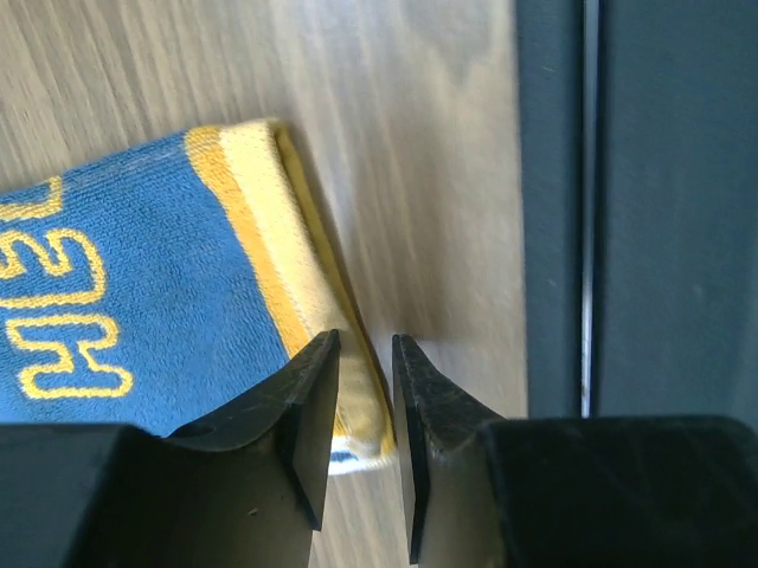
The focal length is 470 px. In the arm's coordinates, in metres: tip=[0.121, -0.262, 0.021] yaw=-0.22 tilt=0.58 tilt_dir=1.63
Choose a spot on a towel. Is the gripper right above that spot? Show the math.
Towel: at (169, 272)
Where the gripper would land: (373, 322)
Gap right in the picture ≈ -0.069 m
Gap up in the picture ≈ 0.019 m
Picture right, in the arm's axes = (cos(yaw), sin(yaw)) = (cos(-0.22), sin(-0.22)) = (0.976, -0.218)
Picture up, in the arm's axes = (-sin(yaw), cos(yaw)) = (0.218, 0.976)
Move = gap right · picture right + gap up · picture up = -0.069 · (0.976, -0.218) + 0.019 · (0.218, 0.976) = (-0.063, 0.034) m
New position = tip + move = (0.121, -0.262) + (-0.063, 0.034) = (0.058, -0.228) m
Length of the move = √((-0.063)² + 0.034²) = 0.072 m
Lined up (within 0.02 m)? 0.072 ≥ 0.02, so no
